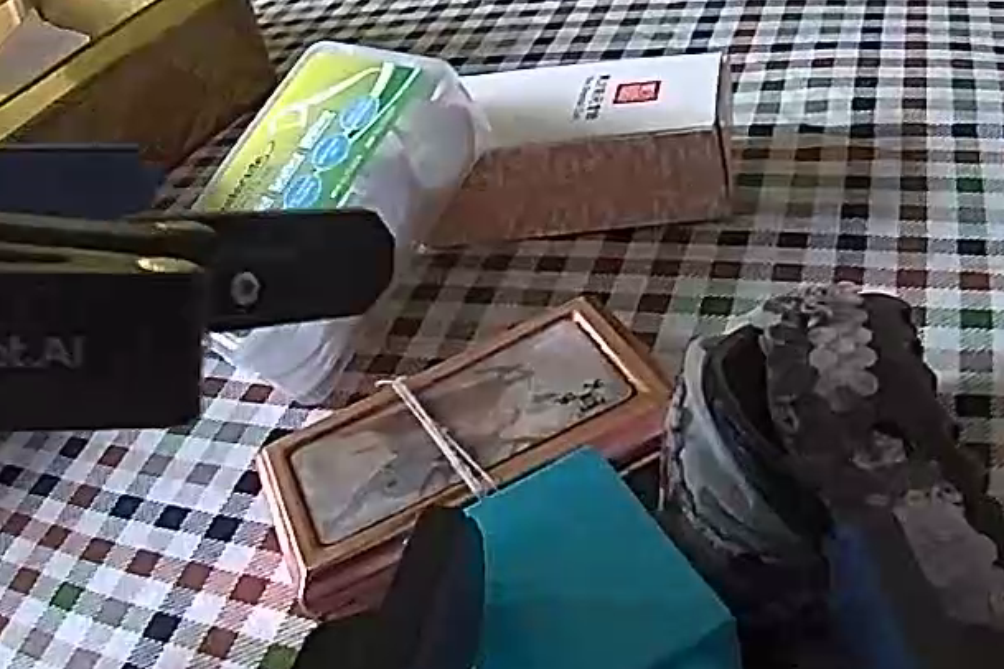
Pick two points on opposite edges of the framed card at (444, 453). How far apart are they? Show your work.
Real size ≈ 7.3 cm
Edge pixels: (277, 543), (646, 347)
Size in pixels = √((646 - 277)² + (543 - 347)²) = 418 px
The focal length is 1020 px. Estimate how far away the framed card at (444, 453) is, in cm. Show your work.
Depth = focal length · real size / size in pixels = 1020 · 7.3 / 418 = 17.8 cm
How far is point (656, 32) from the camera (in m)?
0.329
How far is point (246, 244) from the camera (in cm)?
14.2
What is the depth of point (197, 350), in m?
0.114
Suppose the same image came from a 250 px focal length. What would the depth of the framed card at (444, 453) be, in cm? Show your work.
Depth = focal length · real size / size in pixels = 250 · 7.3 / 418 = 4.4 cm
